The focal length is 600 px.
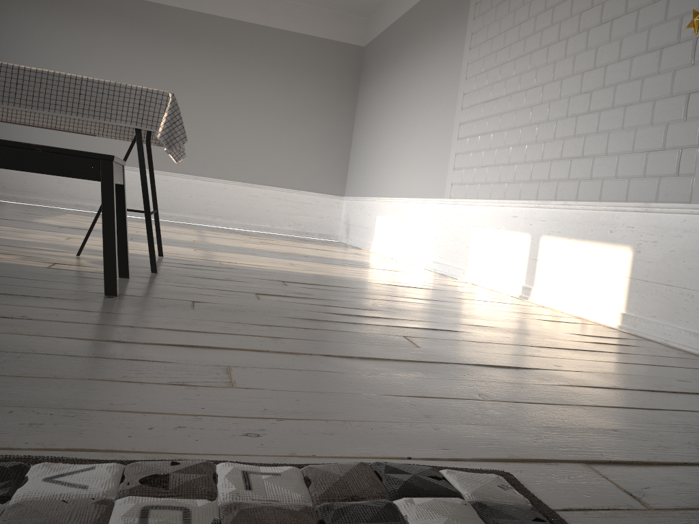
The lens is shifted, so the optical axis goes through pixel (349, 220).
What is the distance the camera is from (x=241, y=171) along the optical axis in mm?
7719

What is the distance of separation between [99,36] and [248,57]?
177cm

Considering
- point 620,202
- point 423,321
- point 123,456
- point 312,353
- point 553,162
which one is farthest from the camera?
point 553,162

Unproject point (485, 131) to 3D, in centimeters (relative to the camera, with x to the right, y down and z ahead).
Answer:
(98, -64, 435)

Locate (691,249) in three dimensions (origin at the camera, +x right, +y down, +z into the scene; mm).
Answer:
(1418, 119, 2502)

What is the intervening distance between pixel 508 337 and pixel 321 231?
592cm

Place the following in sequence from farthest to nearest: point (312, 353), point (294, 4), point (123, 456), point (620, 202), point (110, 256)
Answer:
point (294, 4) > point (620, 202) > point (110, 256) > point (312, 353) > point (123, 456)

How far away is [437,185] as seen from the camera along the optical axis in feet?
16.9

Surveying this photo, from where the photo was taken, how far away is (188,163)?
7542 millimetres

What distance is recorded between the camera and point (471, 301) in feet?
10.4

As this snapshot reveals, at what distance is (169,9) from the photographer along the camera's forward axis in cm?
741

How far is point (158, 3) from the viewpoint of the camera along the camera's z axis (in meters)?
7.37

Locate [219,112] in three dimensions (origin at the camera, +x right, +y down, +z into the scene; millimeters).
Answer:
(-1640, -1361, 7618)

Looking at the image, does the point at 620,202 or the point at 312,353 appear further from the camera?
the point at 620,202

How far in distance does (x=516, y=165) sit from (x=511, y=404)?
9.09ft

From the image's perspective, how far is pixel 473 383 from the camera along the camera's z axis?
57.6 inches

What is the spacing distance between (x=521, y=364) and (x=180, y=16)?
6908 mm

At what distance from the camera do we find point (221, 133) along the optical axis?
7636 mm

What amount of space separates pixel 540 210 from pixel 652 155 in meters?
0.92

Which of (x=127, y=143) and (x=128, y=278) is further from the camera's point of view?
(x=127, y=143)

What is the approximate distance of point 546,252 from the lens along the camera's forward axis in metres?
3.49

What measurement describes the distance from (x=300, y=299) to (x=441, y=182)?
2.85m

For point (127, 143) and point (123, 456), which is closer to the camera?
point (123, 456)
